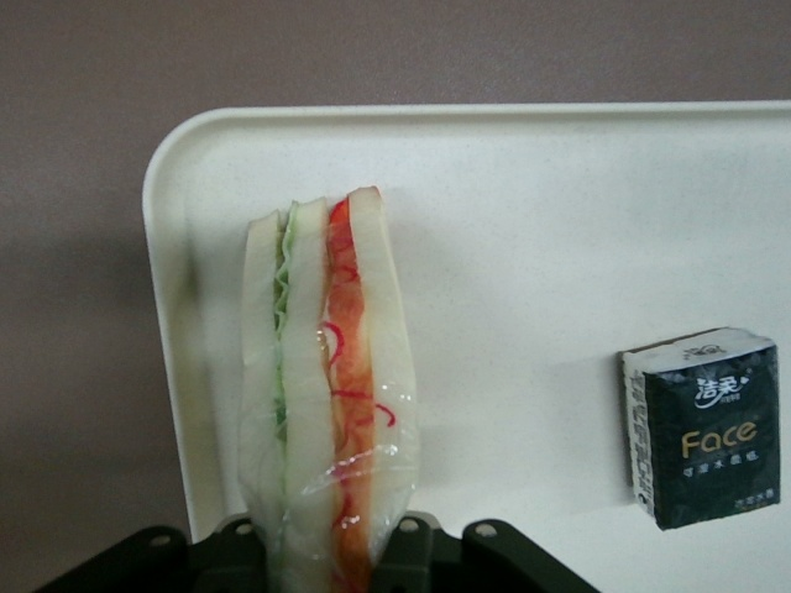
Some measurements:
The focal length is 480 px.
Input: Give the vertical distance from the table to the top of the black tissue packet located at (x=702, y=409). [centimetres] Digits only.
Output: 2.9
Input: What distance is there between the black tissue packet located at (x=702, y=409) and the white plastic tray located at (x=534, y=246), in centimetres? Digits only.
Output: 9.2
